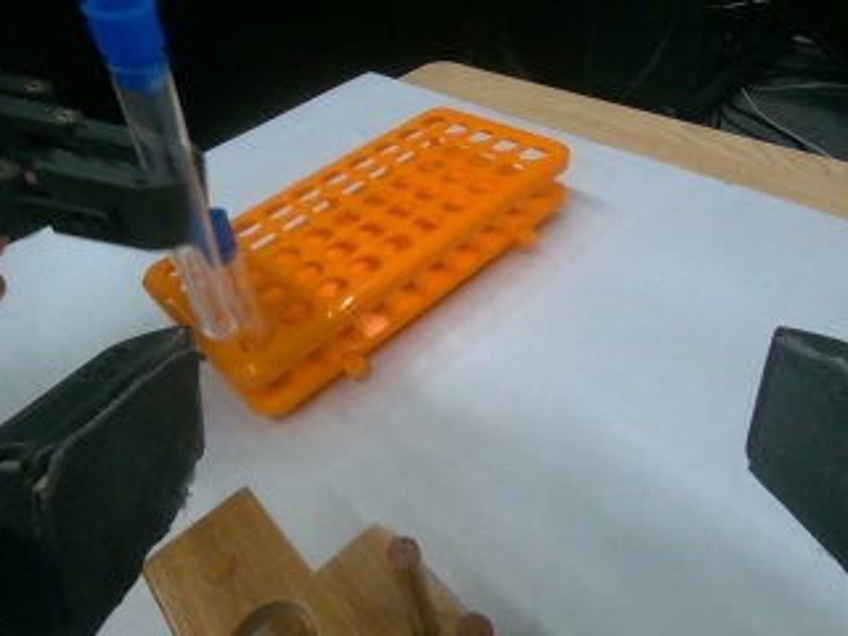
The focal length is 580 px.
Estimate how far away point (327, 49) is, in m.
1.20
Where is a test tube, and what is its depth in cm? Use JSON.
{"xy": [168, 139], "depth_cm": 15.6}
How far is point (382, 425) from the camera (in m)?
0.28
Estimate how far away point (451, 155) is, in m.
0.38
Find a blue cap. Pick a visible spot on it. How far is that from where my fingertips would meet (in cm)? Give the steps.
Where the fingertips would meet: pixel (460, 351), depth ≈ 11.2 cm
Blue cap: pixel (141, 30), depth ≈ 13.7 cm
Forward = object depth - fingertip depth = 13.7 - 11.2 = 2.5 cm
Right of the fingertips ≈ -7.4 cm
Down from the fingertips ≈ -7.5 cm
Straight-line distance = sqrt(forward^2 + right^2 + down^2) = sqrt(2.5^2 + (-7.4)^2 + (-7.5)^2) = 10.8 cm
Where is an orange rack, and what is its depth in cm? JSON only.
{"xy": [359, 245], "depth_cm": 31.2}
